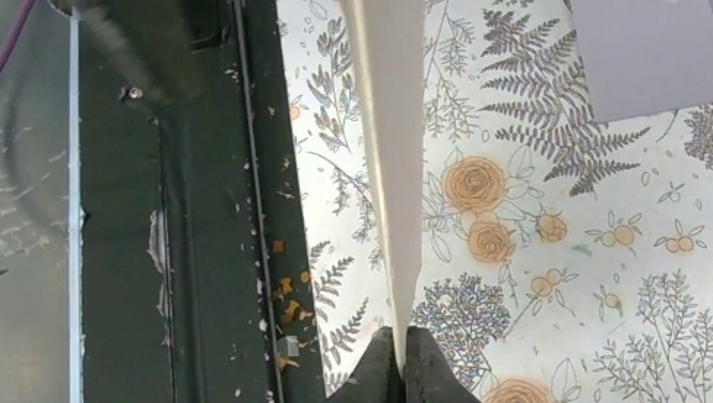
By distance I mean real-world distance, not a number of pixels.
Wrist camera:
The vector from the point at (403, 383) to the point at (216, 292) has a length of 0.316 meters.
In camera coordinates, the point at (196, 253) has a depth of 0.424 meters.
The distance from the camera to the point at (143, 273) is 0.421 meters.
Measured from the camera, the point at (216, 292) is 0.410 meters away.
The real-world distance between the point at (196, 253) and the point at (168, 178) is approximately 0.061 meters.
